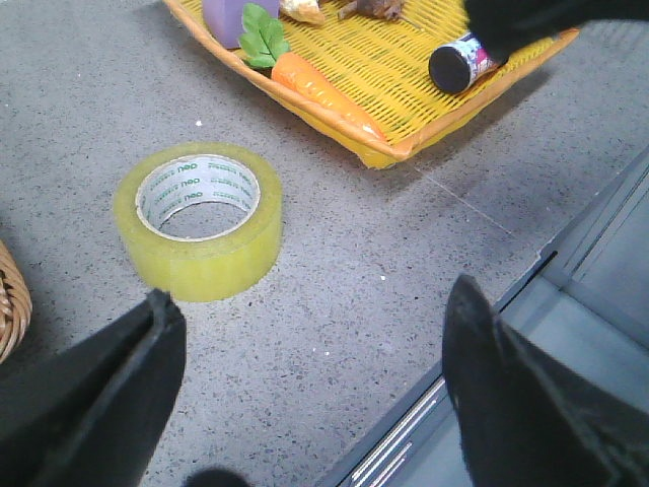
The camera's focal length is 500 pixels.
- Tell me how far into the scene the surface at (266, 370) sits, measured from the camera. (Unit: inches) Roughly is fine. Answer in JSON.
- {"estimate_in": 12}
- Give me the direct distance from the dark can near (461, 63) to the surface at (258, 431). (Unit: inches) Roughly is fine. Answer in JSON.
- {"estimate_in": 14}
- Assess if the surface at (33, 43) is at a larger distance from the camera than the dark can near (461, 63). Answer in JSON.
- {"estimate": true}
